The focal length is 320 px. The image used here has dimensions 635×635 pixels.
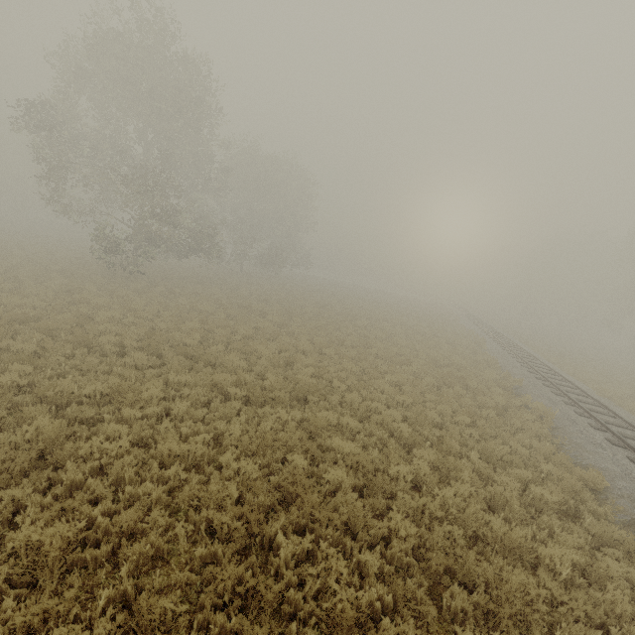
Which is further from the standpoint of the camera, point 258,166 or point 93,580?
point 258,166

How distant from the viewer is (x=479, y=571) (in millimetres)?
5305

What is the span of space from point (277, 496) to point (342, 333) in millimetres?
14694

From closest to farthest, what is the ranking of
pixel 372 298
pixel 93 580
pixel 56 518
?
1. pixel 93 580
2. pixel 56 518
3. pixel 372 298

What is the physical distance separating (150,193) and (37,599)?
81.7 feet

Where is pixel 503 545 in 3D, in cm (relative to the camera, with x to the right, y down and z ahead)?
(352, 430, 600)

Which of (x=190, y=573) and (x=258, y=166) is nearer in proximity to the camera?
(x=190, y=573)

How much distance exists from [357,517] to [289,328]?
1384 cm

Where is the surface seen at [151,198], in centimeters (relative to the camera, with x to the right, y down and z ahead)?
(-1273, -908, 2431)

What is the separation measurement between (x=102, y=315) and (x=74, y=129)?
19.3 metres

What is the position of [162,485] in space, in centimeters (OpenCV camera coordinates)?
(-305, 330, 623)

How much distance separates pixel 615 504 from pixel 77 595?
38.2 feet

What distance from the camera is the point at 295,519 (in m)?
5.77

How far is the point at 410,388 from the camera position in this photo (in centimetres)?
1330

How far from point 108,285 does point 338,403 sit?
56.7 ft

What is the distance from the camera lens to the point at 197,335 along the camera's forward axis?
43.9 ft

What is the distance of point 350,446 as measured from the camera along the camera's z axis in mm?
8086

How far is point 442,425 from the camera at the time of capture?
11.2 m

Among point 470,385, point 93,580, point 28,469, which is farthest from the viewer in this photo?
point 470,385

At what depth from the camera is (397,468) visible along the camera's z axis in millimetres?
7438

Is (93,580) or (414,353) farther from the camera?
(414,353)
